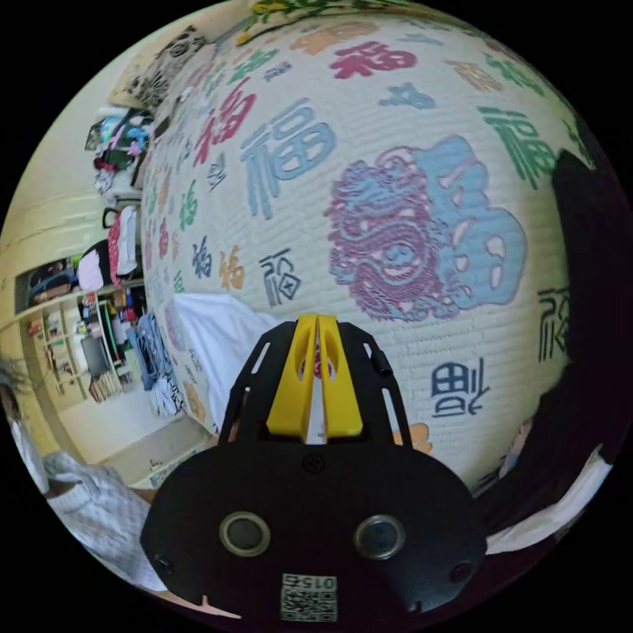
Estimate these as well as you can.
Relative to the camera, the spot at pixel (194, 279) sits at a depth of 0.307 m.
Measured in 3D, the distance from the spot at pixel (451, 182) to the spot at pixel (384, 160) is 0.059 m.
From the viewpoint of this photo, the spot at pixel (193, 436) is 1.799 m away.
